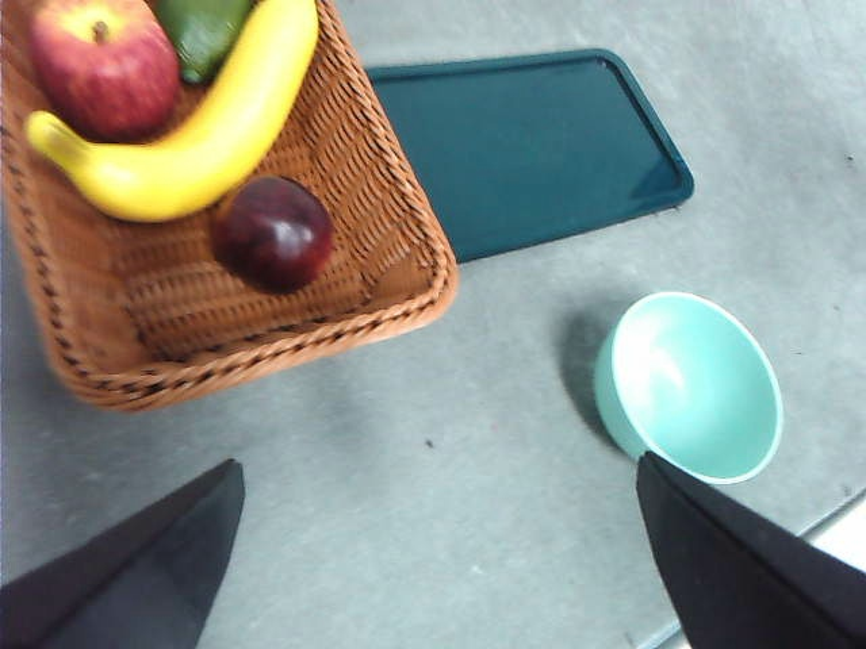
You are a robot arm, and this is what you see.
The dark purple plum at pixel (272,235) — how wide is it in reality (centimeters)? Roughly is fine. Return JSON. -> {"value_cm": 6}
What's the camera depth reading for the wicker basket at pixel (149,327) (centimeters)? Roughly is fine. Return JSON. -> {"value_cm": 33}
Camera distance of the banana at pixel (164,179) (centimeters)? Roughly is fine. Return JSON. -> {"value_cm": 31}
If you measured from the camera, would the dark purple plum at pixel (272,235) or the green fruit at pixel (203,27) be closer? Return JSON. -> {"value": "dark purple plum"}
